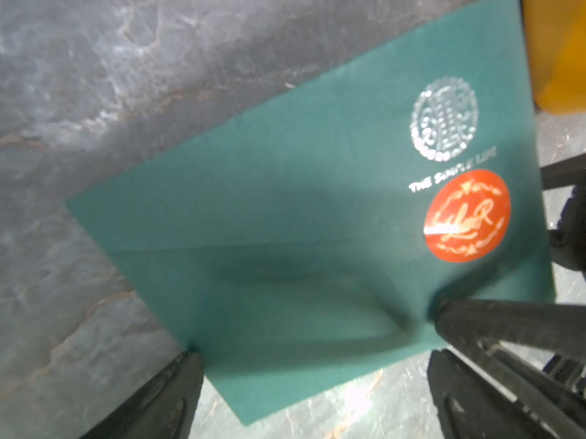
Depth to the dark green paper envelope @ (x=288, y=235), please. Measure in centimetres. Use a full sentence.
The dark green paper envelope @ (x=288, y=235) appears at a camera distance of 8.5 cm.
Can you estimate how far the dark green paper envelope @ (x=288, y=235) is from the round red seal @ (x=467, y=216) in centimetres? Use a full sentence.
The straight-line distance between the round red seal @ (x=467, y=216) and the dark green paper envelope @ (x=288, y=235) is 6.5 cm.
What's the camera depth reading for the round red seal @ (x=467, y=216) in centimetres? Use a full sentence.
In camera coordinates, the round red seal @ (x=467, y=216) has a depth of 8.5 cm.
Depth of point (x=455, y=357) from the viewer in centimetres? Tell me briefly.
Point (x=455, y=357) has a depth from the camera of 8.0 cm.
